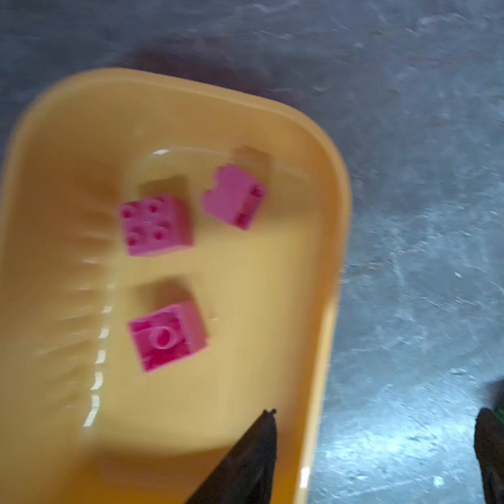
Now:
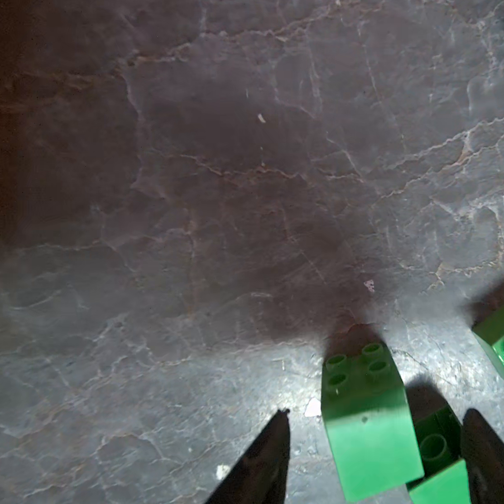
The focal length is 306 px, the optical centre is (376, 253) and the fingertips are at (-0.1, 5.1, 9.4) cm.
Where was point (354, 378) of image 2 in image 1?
out of view
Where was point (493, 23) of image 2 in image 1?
out of view
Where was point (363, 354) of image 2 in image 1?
out of view
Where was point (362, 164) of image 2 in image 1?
out of view
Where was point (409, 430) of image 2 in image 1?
out of view
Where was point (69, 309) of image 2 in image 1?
[363, 383]
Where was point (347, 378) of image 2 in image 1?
out of view
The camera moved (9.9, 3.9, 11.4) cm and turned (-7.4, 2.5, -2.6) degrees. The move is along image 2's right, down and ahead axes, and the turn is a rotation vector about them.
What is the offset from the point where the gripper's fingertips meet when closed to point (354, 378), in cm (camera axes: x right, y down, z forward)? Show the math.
In image 1: out of view, so can't triangulate
Depth ≈ 11.9 cm
Right of the camera ≈ -0.8 cm
Down from the camera ≈ 4.6 cm
Offset = (right, down, depth) - fingertips = (-0.8, 4.6, 11.9) - (-0.1, 5.1, 9.4) = (-0.7, -0.5, 2.5) cm
Is that point where the fingertips would close? no
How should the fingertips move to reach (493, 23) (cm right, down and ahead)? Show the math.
In image 1: out of view, so can't triangulate
Depth ≈ 13.4 cm
Right of the camera ≈ 5.2 cm
Down from the camera ≈ -9.4 cm
Offset = (right, down, depth) - fingertips = (5.2, -9.4, 13.4) - (-0.1, 5.1, 9.4) = (5.3, -14.5, 4.0) cm
Is that point where the fingertips would close? no
